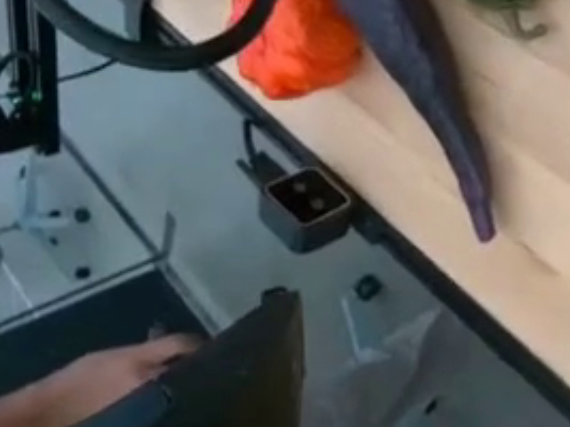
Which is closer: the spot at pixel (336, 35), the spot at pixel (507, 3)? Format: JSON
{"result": "spot at pixel (507, 3)"}
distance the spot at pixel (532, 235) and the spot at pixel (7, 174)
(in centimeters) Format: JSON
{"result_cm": 372.7}
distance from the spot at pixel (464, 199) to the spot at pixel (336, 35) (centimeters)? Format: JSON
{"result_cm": 11.6}
